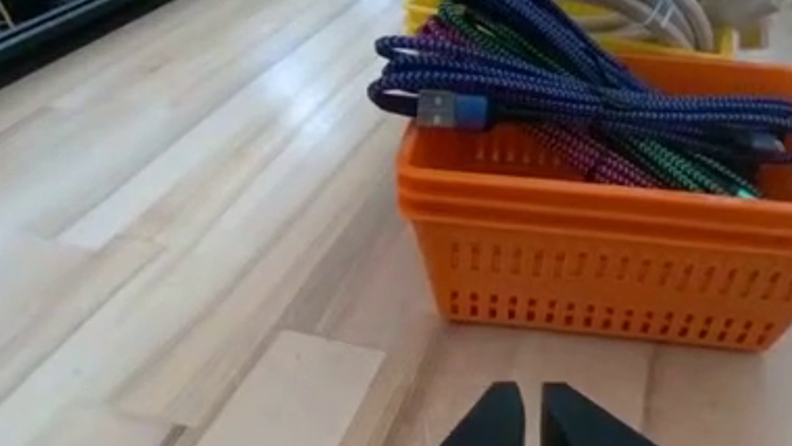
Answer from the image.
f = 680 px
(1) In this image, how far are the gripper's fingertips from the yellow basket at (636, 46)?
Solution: About 223 millimetres.
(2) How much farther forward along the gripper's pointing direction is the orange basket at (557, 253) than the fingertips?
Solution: About 118 millimetres.
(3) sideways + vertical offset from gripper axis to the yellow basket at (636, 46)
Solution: Right 58 millimetres and up 59 millimetres.
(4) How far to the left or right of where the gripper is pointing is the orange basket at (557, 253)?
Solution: Right 17 millimetres.
